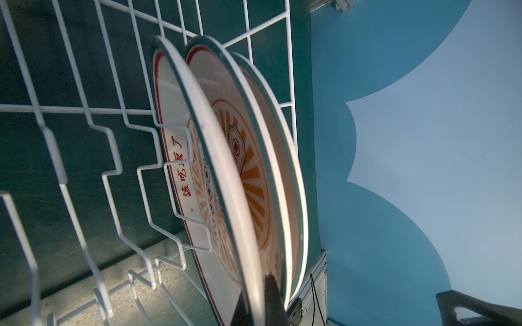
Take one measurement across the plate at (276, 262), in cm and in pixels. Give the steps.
Actual span ≈ 12.7 cm
Opposite edges: (205, 36), (291, 274)
Span in pixels = √((291 - 205)² + (274 - 36)²) = 253 px
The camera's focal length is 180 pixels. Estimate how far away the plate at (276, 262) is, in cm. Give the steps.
Depth = focal length · actual span / span in pixels = 180 · 12.7 / 253 = 9.0 cm
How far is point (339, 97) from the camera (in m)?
0.521
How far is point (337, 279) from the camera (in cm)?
66.4
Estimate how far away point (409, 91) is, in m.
0.435
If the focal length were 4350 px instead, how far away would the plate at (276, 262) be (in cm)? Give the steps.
Depth = focal length · actual span / span in pixels = 4350 · 12.7 / 253 = 218.4 cm
